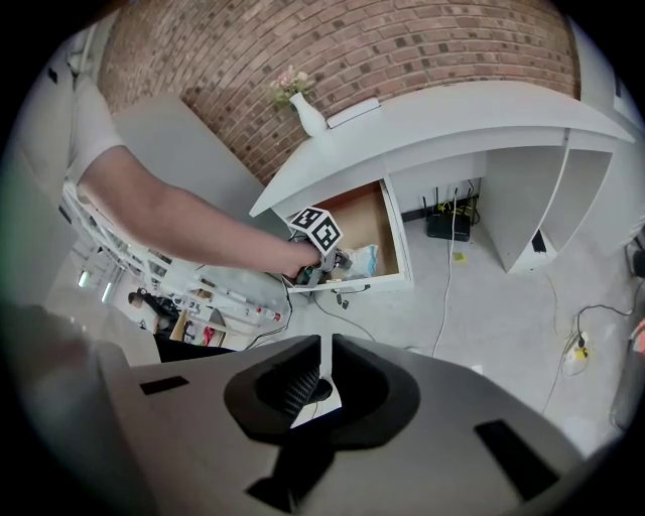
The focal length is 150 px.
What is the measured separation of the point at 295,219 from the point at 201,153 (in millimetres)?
804

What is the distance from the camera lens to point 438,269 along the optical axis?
747 mm

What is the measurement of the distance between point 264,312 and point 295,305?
0.259 meters

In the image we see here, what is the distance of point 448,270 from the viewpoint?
0.709 m

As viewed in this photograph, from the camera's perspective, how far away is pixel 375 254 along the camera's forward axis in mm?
447

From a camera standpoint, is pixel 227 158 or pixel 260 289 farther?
pixel 260 289

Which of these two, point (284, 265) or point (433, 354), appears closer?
point (284, 265)

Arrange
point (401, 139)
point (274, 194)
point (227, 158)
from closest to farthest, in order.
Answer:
1. point (401, 139)
2. point (274, 194)
3. point (227, 158)

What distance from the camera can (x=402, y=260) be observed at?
322mm

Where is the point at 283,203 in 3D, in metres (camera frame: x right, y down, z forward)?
(-0.105, -0.144, 0.382)

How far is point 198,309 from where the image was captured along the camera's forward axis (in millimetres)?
1800

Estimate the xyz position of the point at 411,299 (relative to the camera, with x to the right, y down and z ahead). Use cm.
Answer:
(48.6, 23.3, 76.0)

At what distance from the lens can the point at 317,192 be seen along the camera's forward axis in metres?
0.352

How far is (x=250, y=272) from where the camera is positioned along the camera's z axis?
0.754 metres

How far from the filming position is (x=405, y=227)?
3.297 ft

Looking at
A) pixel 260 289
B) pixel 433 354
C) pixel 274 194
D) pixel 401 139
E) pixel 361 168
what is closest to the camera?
pixel 401 139

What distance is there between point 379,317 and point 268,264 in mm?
778

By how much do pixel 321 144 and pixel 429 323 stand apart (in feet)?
3.027

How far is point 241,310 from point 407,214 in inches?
63.26

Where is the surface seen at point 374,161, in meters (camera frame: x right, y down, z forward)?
(0.103, -0.196, 0.273)

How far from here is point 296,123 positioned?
2.141ft

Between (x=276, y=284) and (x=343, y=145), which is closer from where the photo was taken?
(x=343, y=145)

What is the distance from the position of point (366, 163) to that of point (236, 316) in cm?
152.8
